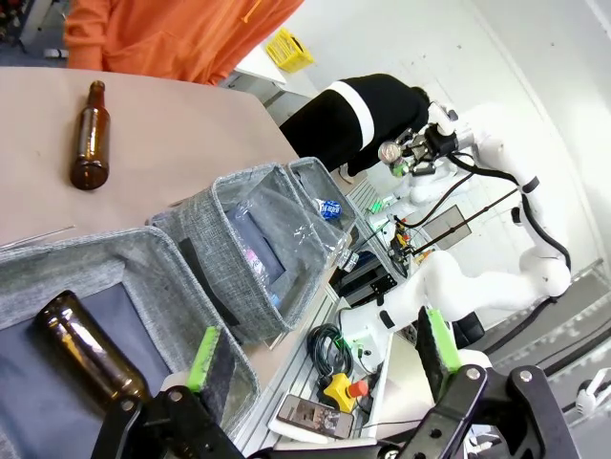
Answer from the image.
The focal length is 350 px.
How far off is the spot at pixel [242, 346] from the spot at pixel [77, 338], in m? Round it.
approximately 0.27 m
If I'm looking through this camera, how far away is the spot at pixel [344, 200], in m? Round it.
approximately 1.02 m
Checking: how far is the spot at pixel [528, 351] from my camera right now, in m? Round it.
approximately 2.60 m
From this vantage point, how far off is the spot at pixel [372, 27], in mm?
approximately 2899 mm
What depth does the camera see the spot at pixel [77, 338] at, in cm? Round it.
approximately 25 cm
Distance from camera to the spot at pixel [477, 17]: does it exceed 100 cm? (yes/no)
yes
